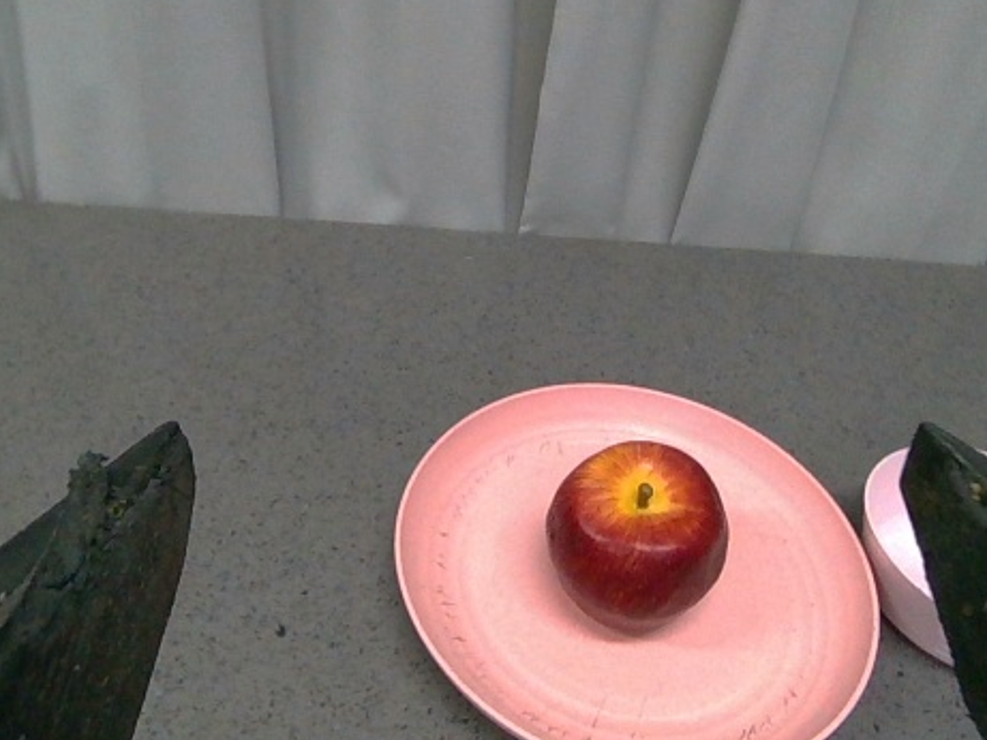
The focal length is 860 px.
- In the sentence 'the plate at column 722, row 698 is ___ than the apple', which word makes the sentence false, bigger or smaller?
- smaller
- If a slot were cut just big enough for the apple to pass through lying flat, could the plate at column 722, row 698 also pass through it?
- no
